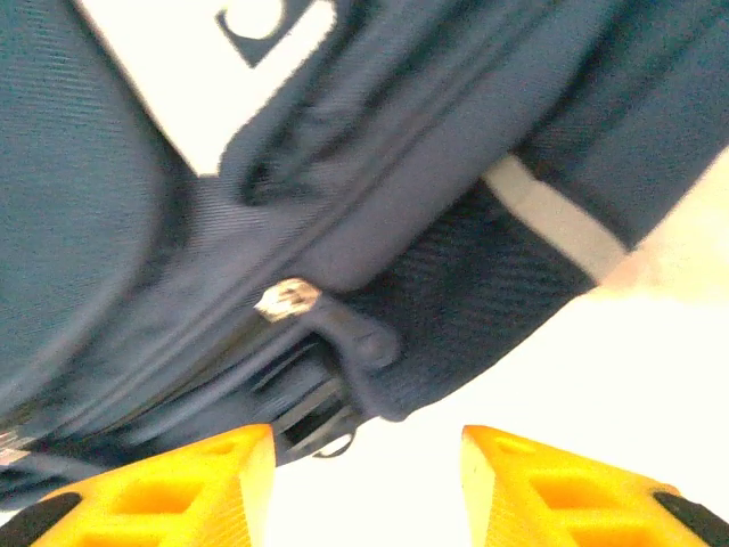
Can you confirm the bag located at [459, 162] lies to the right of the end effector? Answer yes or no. Yes.
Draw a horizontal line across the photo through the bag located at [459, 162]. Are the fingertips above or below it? Below.
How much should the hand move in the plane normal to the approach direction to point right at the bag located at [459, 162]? Right: 0.023 meters, up: 0.050 meters.
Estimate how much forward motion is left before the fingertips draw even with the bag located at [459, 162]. 0.041 meters.
